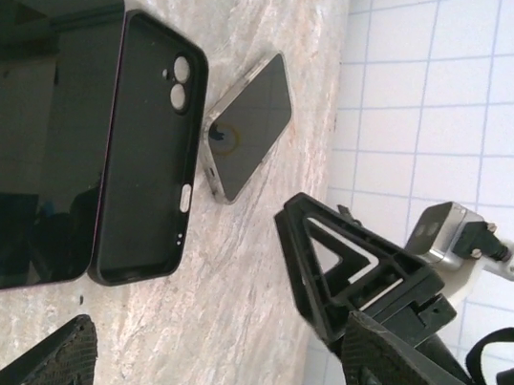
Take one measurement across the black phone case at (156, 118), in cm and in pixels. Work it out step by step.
True size ≈ 15.2 cm
Edges: (134, 281), (169, 27)
Apparent size = √((169 - 134)² + (281 - 27)²) = 256 px
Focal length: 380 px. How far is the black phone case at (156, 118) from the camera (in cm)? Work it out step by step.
Distance = focal length · true size / apparent size = 380 · 15.2 / 256 = 22.6 cm
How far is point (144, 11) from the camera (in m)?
0.20
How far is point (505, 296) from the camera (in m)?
0.52
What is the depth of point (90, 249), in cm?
18.9
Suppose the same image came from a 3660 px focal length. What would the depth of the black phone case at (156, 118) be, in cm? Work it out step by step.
Distance = focal length · true size / apparent size = 3660 · 15.2 / 256 = 217.3 cm
